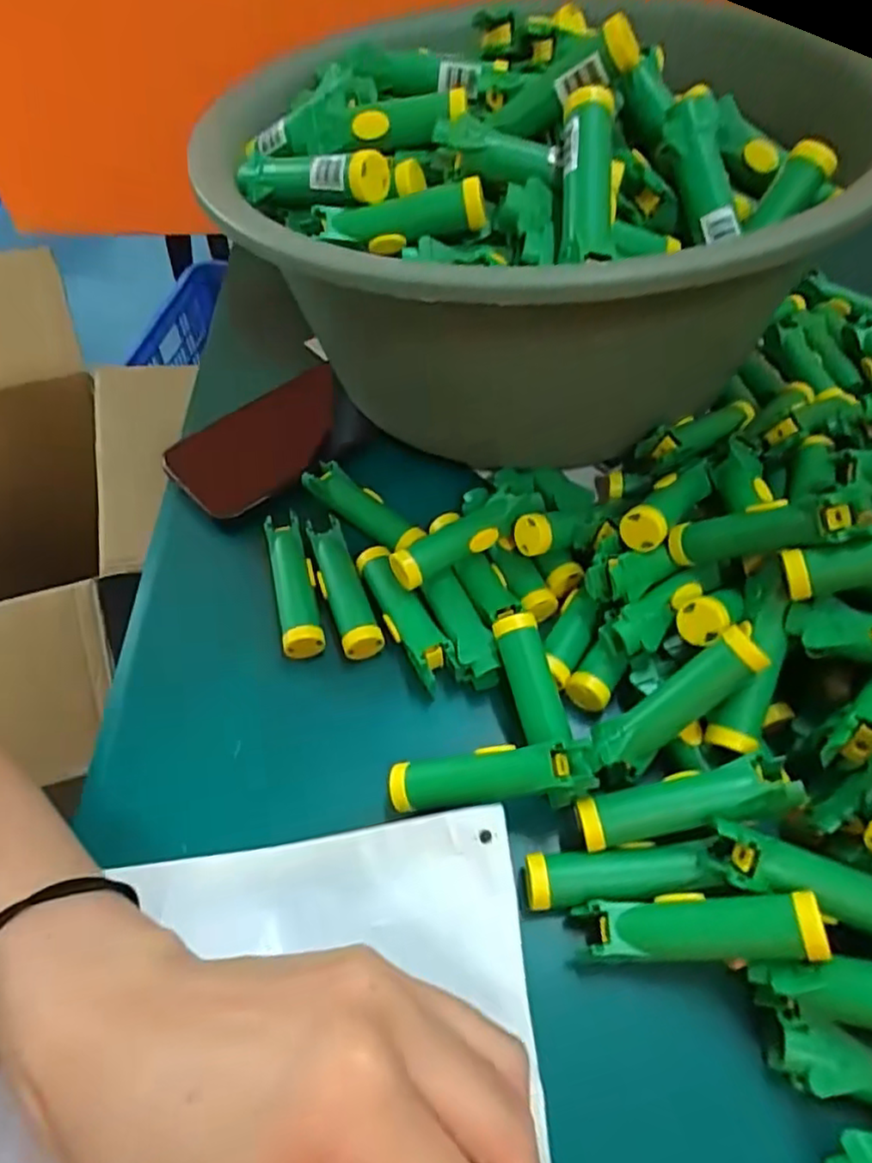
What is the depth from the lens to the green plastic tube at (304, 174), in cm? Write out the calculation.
Edge pixels: (237, 180), (391, 176)
Physical size across the view ≈ 6.9 cm
Apparent size = √((391 − 237)² + (180 − 176)²) = 154 px
Focal length ≈ 660 px
Depth = focal length × physical size / apparent size = 660 × 6.9 / 154 = 29.6 cm
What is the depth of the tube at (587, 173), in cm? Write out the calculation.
Edge pixels: (590, 86), (585, 261)
Physical size across the view ≈ 6.9 cm
Apparent size = √((590 − 585)² + (261 − 86)²) = 175 px
Depth = focal length × physical size / apparent size = 660 × 6.9 / 175 = 26.0 cm
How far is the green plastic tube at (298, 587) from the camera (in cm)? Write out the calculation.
Edge pixels: (290, 513), (316, 657)
Physical size across the view ≈ 7.3 cm
Apparent size = √((316 − 290)² + (657 − 513)²) = 146 px
Depth = focal length × physical size / apparent size = 660 × 7.3 / 146 = 33.0 cm
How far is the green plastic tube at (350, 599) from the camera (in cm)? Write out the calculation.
Edge pixels: (308, 523), (357, 662)
Physical size across the view ≈ 7.3 cm
Apparent size = √((357 − 308)² + (662 − 523)²) = 147 px
Depth = focal length × physical size / apparent size = 660 × 7.3 / 147 = 32.8 cm
